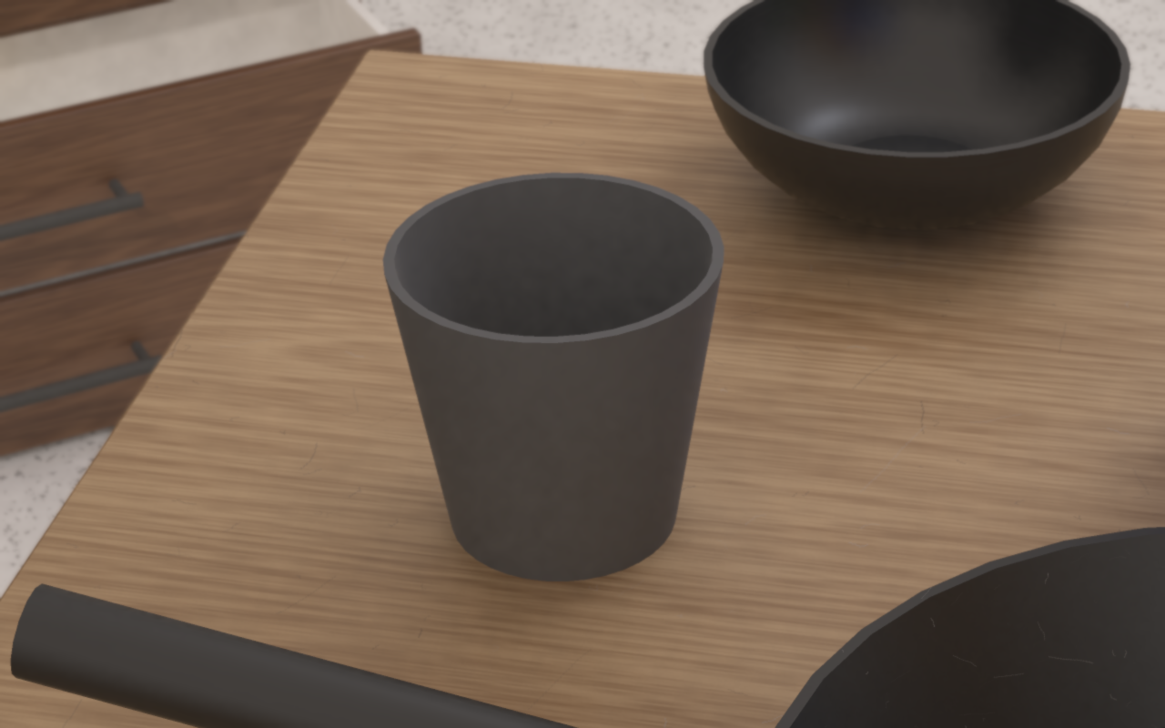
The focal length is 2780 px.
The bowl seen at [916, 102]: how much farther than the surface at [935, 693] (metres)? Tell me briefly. Just about 0.301 metres.
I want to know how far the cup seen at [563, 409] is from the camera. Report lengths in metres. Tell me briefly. I'd say 0.705 metres.
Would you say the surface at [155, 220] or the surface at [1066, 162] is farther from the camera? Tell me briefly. That's the surface at [155, 220].
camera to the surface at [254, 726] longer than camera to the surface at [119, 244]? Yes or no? no
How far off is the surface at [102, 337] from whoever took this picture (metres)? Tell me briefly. That's 1.973 metres.
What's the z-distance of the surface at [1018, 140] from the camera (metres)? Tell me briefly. Looks like 0.938 metres.
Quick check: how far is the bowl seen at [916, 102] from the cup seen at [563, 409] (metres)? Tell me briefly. I get 0.300 metres.
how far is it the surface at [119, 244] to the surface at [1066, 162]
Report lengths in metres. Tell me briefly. It comes to 1.177 metres.
